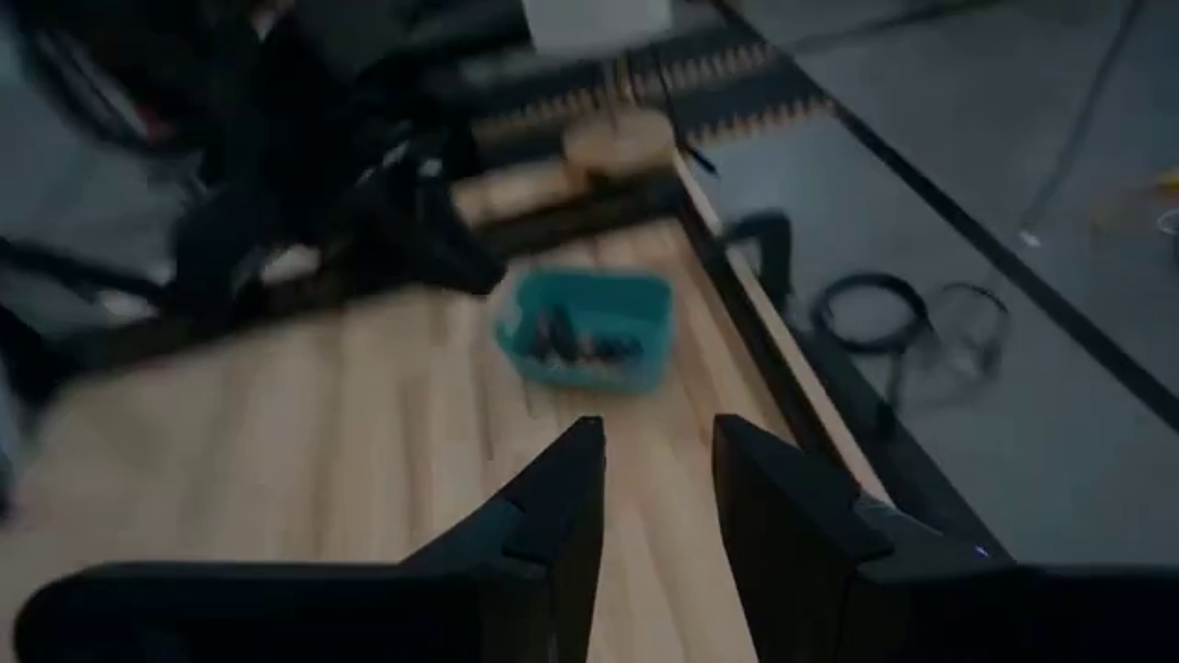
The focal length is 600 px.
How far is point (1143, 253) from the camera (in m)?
1.61
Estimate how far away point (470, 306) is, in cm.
64.2
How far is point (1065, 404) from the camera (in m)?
1.35
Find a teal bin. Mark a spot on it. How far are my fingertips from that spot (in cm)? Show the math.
Where the fingertips would meet: at (652, 436), depth ≈ 10.9 cm
Teal bin: at (616, 302), depth ≈ 56.7 cm
Forward = object depth − fingertip depth = 56.7 − 10.9 = 45.8 cm
Right of the fingertips ≈ 1.0 cm
Down from the fingertips ≈ -4.8 cm
Straight-line distance = √(forward² + right² + down²) = √(45.8² + 1.0² + (-4.8)²) = 46.1 cm
